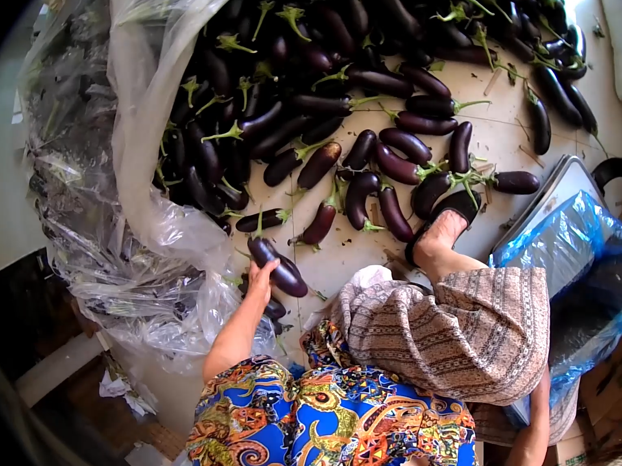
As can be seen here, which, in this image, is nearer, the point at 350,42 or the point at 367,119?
the point at 350,42

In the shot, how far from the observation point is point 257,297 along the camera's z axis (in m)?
0.563

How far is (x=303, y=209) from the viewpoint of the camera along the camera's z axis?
0.676m

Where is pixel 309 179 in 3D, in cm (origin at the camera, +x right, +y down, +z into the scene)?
(-0.3, -13.3, 61.7)

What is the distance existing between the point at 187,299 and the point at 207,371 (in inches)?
21.41

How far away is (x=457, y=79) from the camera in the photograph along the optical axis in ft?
1.440

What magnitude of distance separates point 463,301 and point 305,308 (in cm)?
61.3

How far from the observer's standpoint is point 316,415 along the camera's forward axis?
20.7 centimetres

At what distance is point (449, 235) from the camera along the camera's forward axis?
0.489m

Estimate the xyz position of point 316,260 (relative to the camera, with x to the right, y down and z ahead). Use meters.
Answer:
(0.015, 0.080, 0.726)

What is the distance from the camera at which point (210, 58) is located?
0.403 metres

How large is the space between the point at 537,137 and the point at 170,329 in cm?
137.9

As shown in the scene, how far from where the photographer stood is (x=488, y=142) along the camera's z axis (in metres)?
0.455

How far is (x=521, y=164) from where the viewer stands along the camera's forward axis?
436 mm

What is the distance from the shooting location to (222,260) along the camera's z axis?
789 millimetres

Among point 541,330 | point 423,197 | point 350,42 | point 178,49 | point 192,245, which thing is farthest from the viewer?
point 192,245

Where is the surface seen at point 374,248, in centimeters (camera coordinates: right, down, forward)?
(16.7, 4.0, 64.5)

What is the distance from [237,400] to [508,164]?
27.42 inches

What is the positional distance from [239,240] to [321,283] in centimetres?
31.0

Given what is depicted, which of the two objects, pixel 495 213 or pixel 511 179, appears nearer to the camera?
pixel 511 179

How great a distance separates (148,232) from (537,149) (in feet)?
3.069

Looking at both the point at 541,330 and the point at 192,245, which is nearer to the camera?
the point at 541,330

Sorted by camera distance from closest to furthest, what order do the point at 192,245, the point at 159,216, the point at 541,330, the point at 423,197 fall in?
1. the point at 541,330
2. the point at 159,216
3. the point at 423,197
4. the point at 192,245
